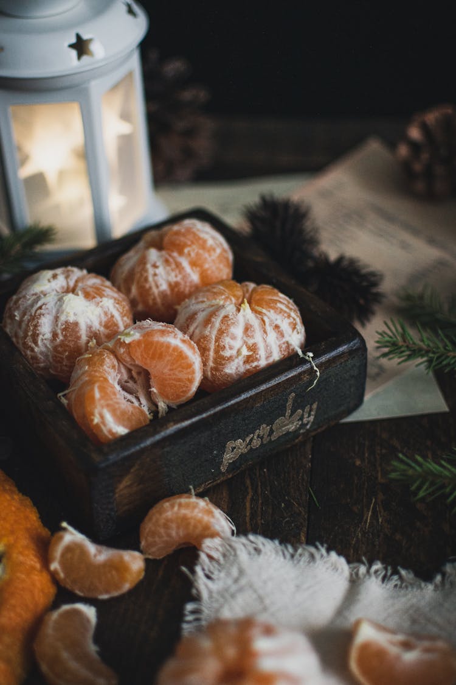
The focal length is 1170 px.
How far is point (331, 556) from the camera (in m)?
0.47
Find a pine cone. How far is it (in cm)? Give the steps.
Position in the image: (176, 119)
Endpoints: (155, 50), (185, 180)
Span in pixels = √((185 − 155)² + (180 − 50)²) = 133 px
True span ≈ 7.9 cm
Depth = focal length × true span / span in pixels = 1170 × 7.9 / 133 = 69.5 cm
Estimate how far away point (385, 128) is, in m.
0.76
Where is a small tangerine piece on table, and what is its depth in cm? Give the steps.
Position in the image: (93, 565)
Endpoints: (49, 551), (139, 580)
Span in pixels = √((139 − 49)² + (580 − 551)²) = 95 px
True span ≈ 3.7 cm
Depth = focal length × true span / span in pixels = 1170 × 3.7 / 95 = 45.6 cm
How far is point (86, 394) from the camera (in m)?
0.46
